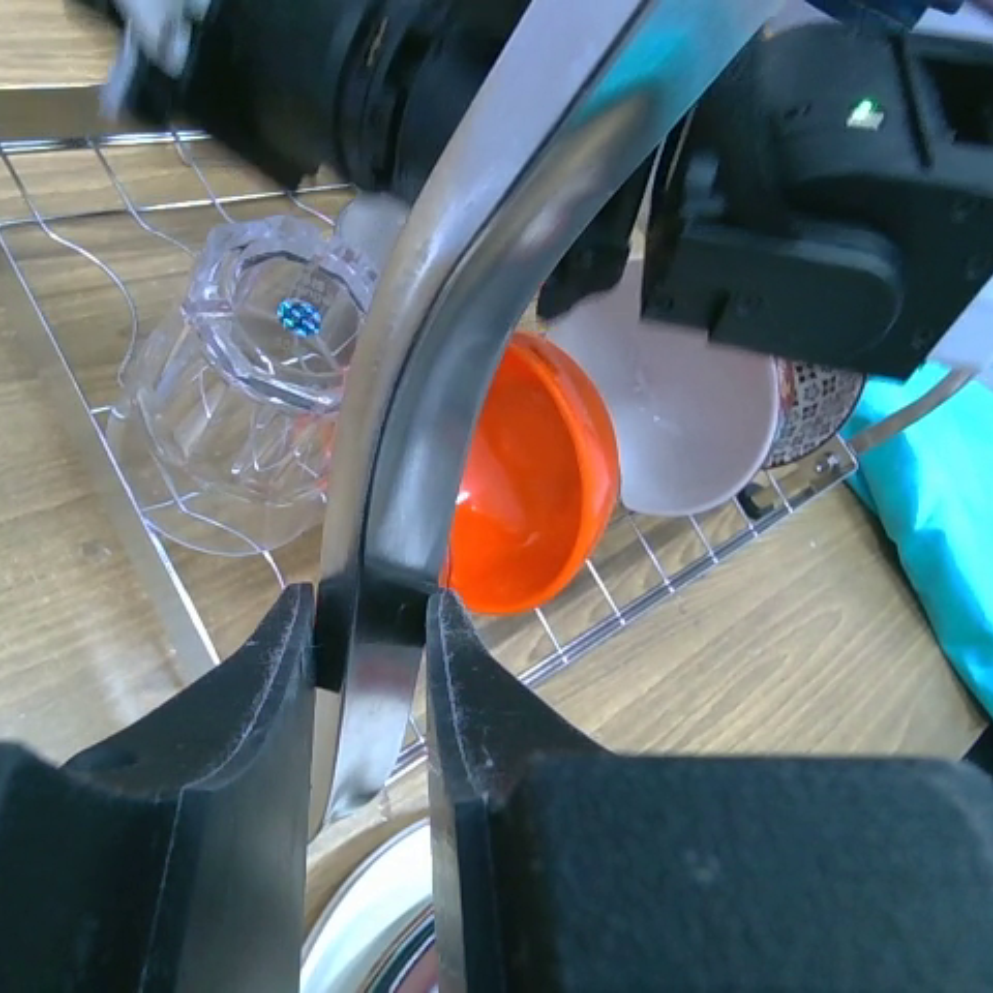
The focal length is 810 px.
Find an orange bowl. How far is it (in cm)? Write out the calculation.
Pixel: (540, 480)
Edge pixels: (504, 613), (574, 362)
Span in pixels = √((574 - 504)² + (613 - 362)²) = 261 px
Real span ≈ 9.5 cm
Depth = focal length × real span / span in pixels = 810 × 9.5 / 261 = 29.5 cm
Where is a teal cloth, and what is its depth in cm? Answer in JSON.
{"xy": [969, 487], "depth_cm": 56.7}
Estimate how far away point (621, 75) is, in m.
0.087
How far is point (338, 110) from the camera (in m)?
0.210
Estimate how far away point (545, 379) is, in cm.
27.4
